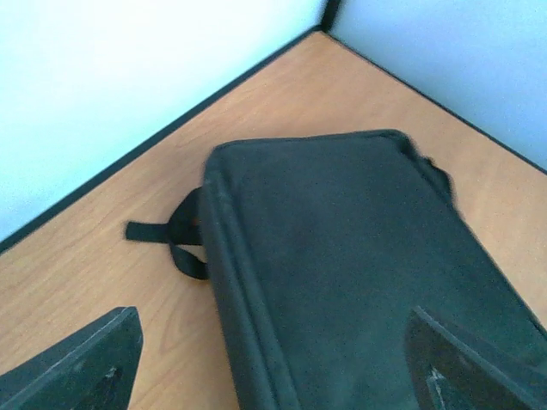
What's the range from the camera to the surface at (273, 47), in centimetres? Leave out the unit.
59.6

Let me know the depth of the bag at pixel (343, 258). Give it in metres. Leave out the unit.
0.320

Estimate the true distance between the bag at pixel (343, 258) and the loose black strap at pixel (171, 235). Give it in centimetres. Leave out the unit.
19.6

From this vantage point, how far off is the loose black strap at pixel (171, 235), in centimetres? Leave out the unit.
38.6

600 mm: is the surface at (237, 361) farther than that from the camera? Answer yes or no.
no

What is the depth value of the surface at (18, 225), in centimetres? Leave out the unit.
36.0

